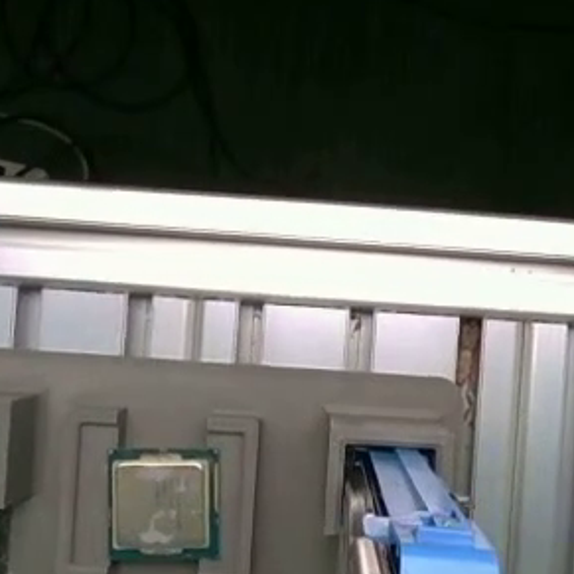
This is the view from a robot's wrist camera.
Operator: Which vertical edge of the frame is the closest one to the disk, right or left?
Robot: right
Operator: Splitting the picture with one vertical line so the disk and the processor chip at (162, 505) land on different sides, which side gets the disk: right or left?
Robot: right
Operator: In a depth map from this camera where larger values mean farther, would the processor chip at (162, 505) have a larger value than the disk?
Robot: yes
